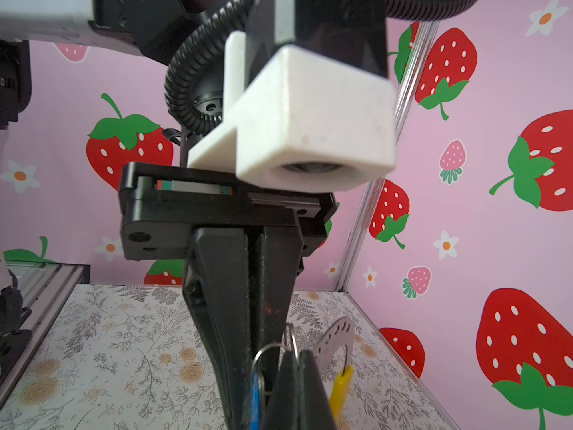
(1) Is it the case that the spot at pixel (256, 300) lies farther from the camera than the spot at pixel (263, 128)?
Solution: yep
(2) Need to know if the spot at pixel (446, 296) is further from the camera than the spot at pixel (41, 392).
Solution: yep
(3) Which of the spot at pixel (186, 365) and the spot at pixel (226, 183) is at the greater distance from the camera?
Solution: spot at pixel (186, 365)
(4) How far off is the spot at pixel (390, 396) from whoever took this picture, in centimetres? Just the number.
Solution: 53.7
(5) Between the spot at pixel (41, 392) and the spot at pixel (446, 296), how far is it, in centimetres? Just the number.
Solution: 74.1
